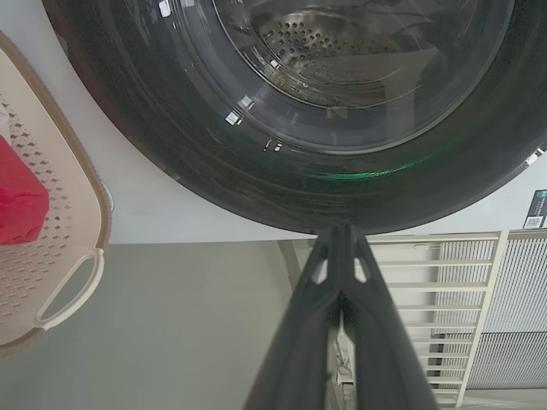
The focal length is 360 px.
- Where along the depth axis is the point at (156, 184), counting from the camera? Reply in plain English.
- Looks like 0.47 meters.
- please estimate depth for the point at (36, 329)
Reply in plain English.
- Roughly 0.39 meters.
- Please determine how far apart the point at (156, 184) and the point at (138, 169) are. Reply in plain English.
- 0.03 meters or so.
